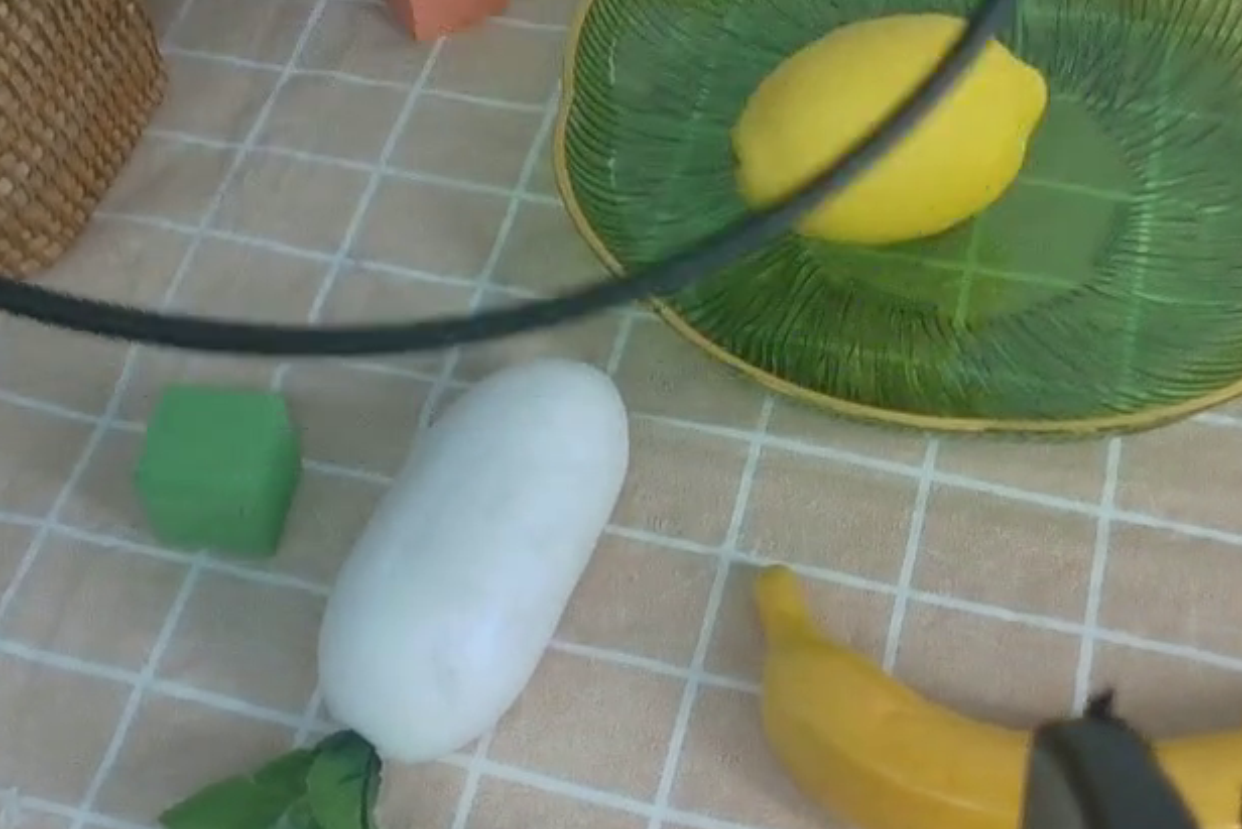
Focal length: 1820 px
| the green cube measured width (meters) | 0.044 |
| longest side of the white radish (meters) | 0.117 |
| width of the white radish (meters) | 0.055 |
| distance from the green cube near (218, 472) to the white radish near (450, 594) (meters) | 0.083 |
